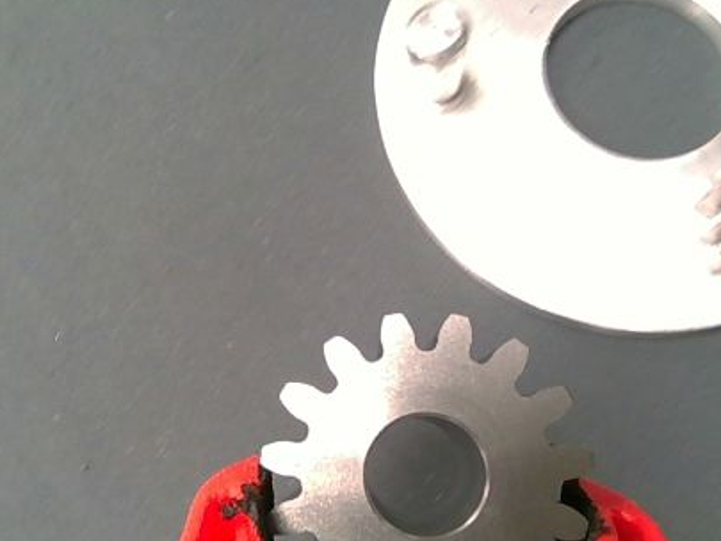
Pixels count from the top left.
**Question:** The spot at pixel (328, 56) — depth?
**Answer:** 7.9in.

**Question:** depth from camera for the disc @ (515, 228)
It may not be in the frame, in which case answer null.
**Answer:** 7.1in.

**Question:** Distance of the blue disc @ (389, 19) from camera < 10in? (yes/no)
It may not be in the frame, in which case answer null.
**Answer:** null

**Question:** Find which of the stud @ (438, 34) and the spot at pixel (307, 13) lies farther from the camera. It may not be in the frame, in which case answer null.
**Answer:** The spot at pixel (307, 13).

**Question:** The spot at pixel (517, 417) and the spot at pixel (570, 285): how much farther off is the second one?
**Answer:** 3.7in.

